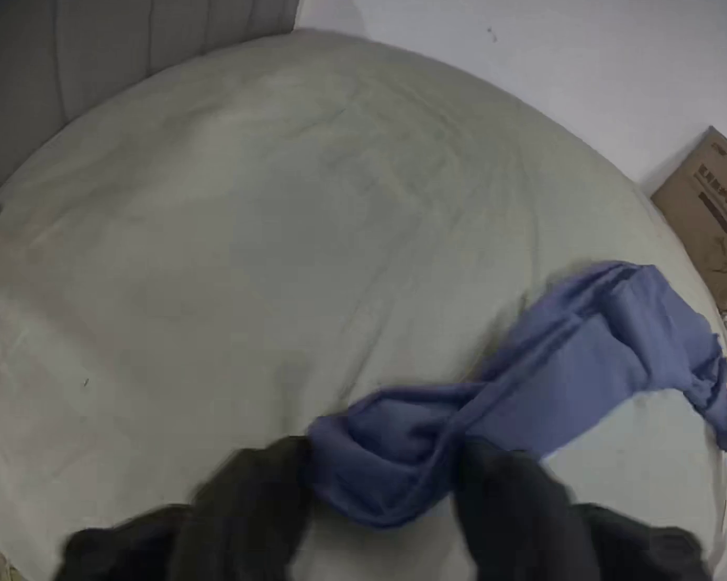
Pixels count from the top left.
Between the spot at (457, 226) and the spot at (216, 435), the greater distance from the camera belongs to the spot at (457, 226).
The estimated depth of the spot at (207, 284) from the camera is 5.2 inches.
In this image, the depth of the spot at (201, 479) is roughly 3.3 inches.
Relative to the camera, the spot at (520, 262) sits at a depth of 8.0 inches.
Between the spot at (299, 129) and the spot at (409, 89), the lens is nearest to the spot at (299, 129).
